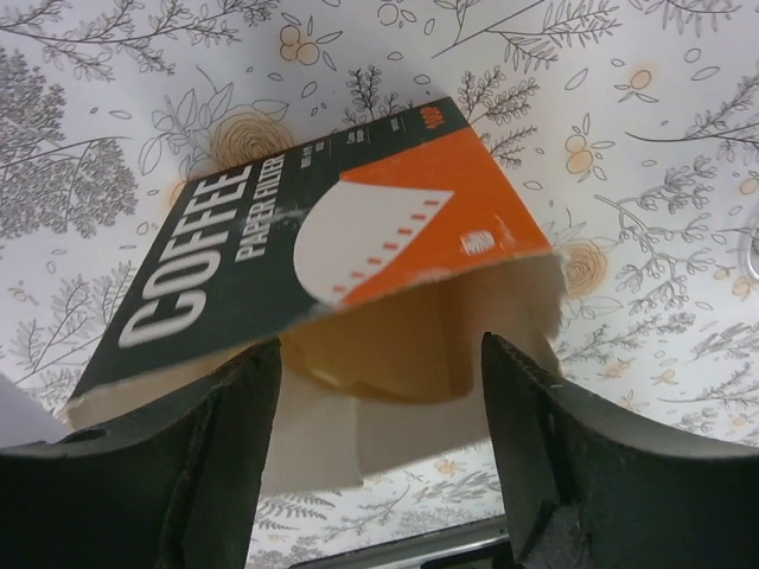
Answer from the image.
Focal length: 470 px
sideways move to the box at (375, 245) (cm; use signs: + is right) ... -0.1
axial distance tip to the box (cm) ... 1.1
